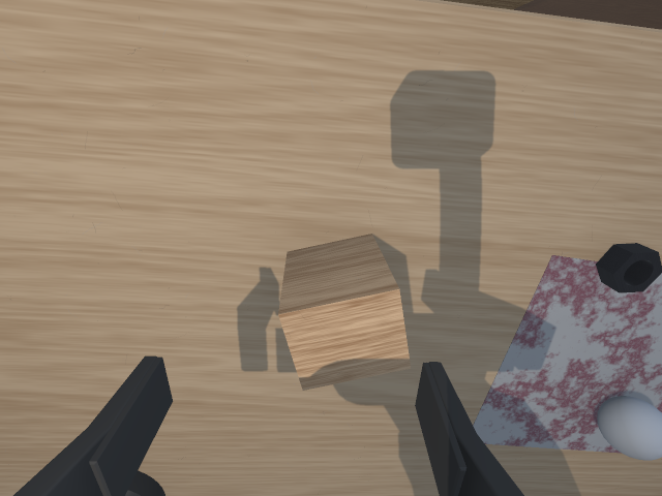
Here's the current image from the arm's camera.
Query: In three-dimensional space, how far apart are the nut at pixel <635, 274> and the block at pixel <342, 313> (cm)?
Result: Looks like 23.8 centimetres.
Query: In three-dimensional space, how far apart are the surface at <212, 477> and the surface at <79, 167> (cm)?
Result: Looks like 29.9 centimetres.
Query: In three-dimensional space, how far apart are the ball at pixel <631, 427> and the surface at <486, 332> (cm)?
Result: Looks like 14.5 centimetres.
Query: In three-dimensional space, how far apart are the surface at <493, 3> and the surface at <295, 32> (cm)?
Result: Looks like 94.2 centimetres.
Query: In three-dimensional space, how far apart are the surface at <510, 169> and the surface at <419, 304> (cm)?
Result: Looks like 11.4 centimetres.
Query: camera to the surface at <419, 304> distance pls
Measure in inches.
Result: The camera is 10.3 inches from the surface at <419, 304>.
